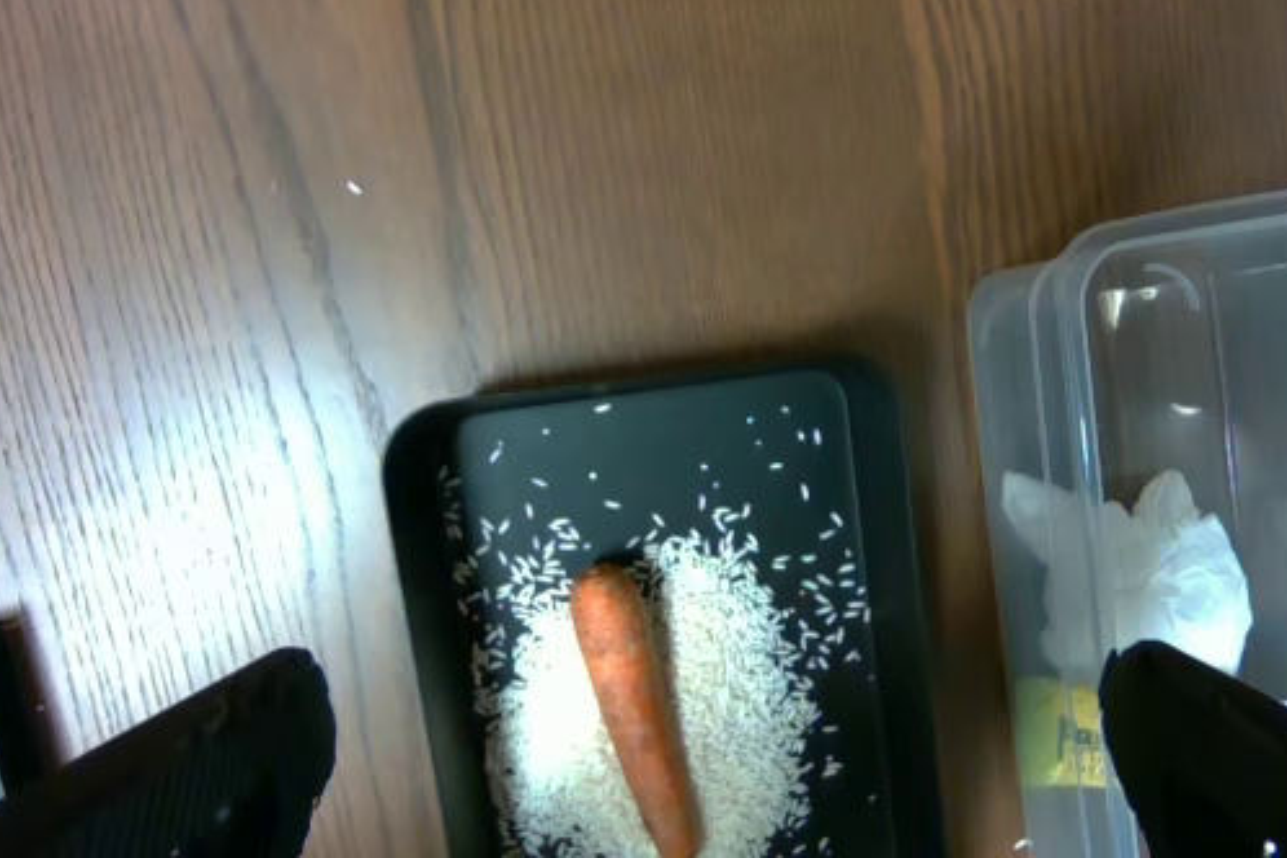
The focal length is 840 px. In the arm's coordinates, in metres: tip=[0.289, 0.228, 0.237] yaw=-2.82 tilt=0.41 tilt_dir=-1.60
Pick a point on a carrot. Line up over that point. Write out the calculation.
Carrot: at (611, 621)
Going straight down, the gripper lands at: (620, 432)
Offset right in the picture ≈ -0.004 m
Offset up in the picture ≈ -0.069 m
Picture right, in the arm's axes = (cos(yaw), sin(yaw)) = (cos(-2.82), sin(-2.82)) = (-0.949, -0.316)
Picture up, in the arm's axes = (-sin(yaw), cos(yaw)) = (0.316, -0.949)
Move = offset right * picture right + offset up * picture up = -0.004 * (-0.949, -0.316) + (-0.069) * (0.316, -0.949) = (-0.018, 0.067) m
Target = tip + move = (0.289, 0.228) + (-0.018, 0.067) = (0.271, 0.295) m
Distance to move = sqrt((-0.018)^2 + 0.067^2) = 0.069 m
Lined up before moving (within 0.02 m)? 0.069 >= 0.02, so no
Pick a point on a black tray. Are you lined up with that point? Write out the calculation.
Black tray: at (668, 427)
Going straight down, the gripper lands at: (620, 432)
Offset right in the picture ≈ 0.019 m
Offset up in the picture ≈ 0.001 m
Picture right, in the arm's axes = (cos(yaw), sin(yaw)) = (cos(-2.82), sin(-2.82)) = (-0.949, -0.316)
Picture up, in the arm's axes = (-sin(yaw), cos(yaw)) = (0.316, -0.949)
Move = offset right * picture right + offset up * picture up = 0.019 * (-0.949, -0.316) + 0.001 * (0.316, -0.949) = (-0.018, -0.007) m
Target = tip + move = (0.289, 0.228) + (-0.018, -0.007) = (0.271, 0.221) m
Distance to move = sqrt((-0.018)^2 + (-0.007)^2) = 0.019 m
Lined up (within 0.02 m)? 0.019 < 0.02, so yes
